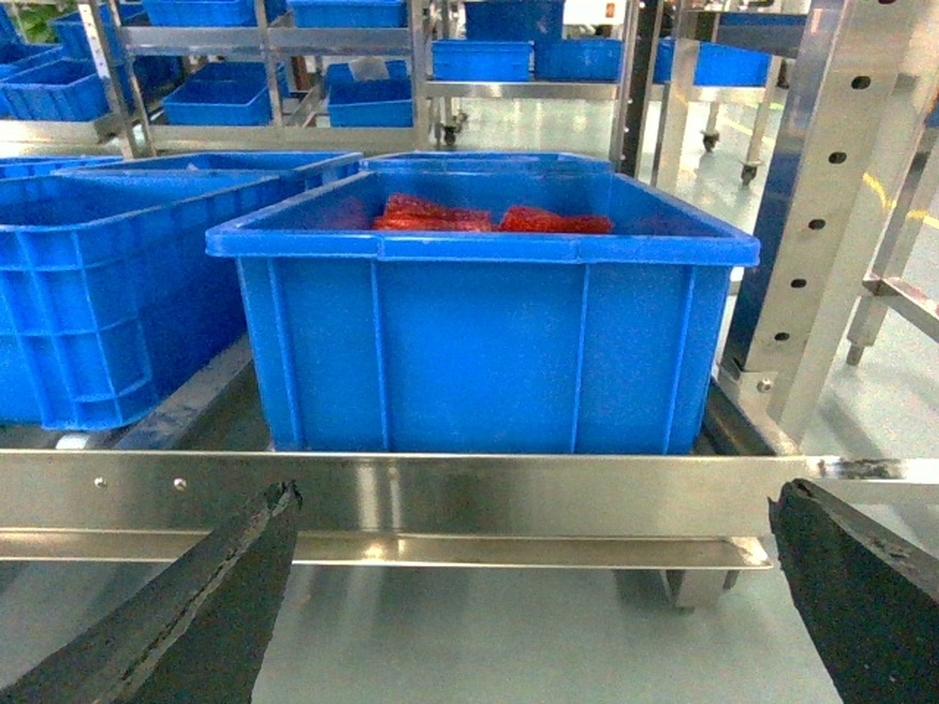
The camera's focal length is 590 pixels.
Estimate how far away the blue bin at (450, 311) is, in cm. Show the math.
Actual size ~ 31.2 cm
Opposite edges: (247, 309), (721, 315)
Apparent size = sqrt((721 - 247)**2 + (315 - 309)**2) = 474 px
Depth = focal length * actual size / apparent size = 590 * 31.2 / 474 = 38.8 cm
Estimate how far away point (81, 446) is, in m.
0.464
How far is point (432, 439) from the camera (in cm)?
42.9
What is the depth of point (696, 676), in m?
0.645
